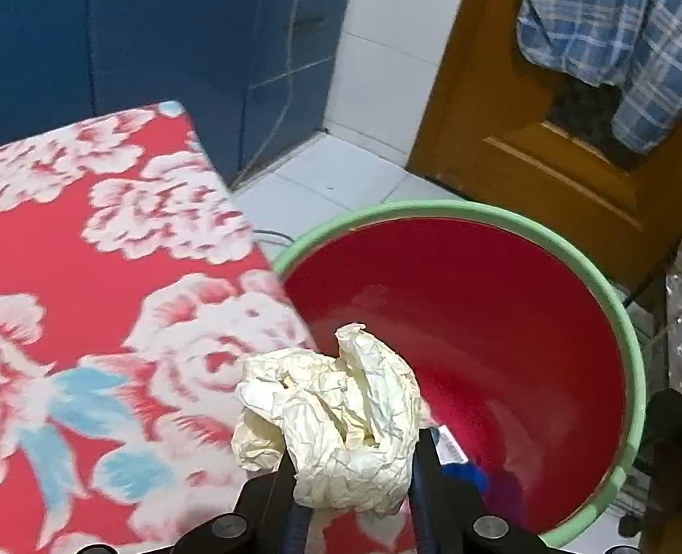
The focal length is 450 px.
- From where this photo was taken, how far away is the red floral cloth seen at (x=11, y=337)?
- 17.3 cm.
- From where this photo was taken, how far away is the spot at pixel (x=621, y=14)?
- 67.0 cm.
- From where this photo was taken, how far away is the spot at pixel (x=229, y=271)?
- 22.2 cm.
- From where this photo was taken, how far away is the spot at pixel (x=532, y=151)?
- 106.6 cm.
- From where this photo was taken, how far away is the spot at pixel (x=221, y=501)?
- 14.6 cm.
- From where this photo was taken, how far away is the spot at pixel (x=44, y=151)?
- 27.4 cm.
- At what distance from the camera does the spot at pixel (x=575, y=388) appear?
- 29.2 cm.
